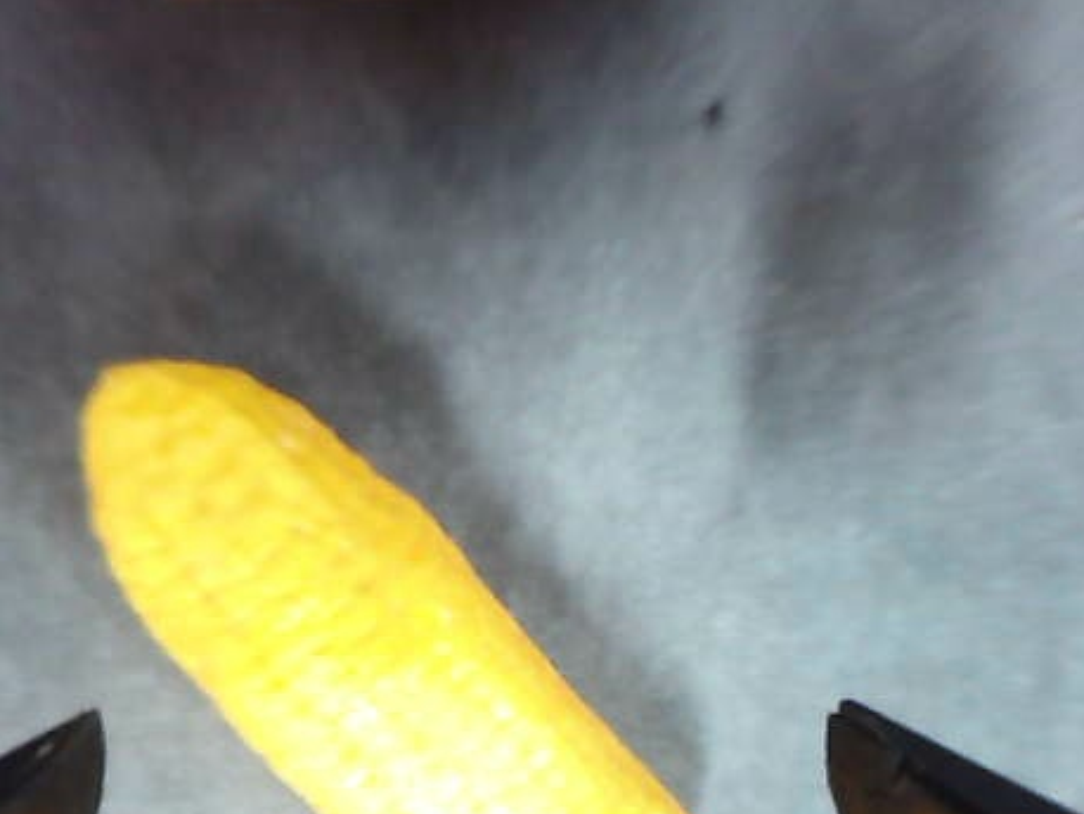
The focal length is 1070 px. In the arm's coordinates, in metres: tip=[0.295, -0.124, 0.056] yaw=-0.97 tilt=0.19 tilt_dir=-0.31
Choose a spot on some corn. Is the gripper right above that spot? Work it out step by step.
Corn: at (408, 713)
Going straight down, the gripper lands at: (458, 709)
Gap right in the image: about -0.007 m
Gap up in the image: about 0.000 m
Image right, in the arm's axes = (cos(yaw), sin(yaw)) = (cos(-0.97), sin(-0.97)) = (0.565, -0.825)
Image up, in the arm's axes = (-sin(yaw), cos(yaw)) = (0.825, 0.565)
Move = gap right * image right + gap up * image up = -0.007 * (0.565, -0.825) + 0.000 * (0.825, 0.565) = (-0.004, 0.006) m
Goal = tip + move = (0.295, -0.124) + (-0.004, 0.006) = (0.291, -0.118) m
Distance to move = sqrt((-0.004)^2 + 0.006^2) = 0.007 m
Lined up (within 0.02 m)? 0.007 < 0.02, so yes
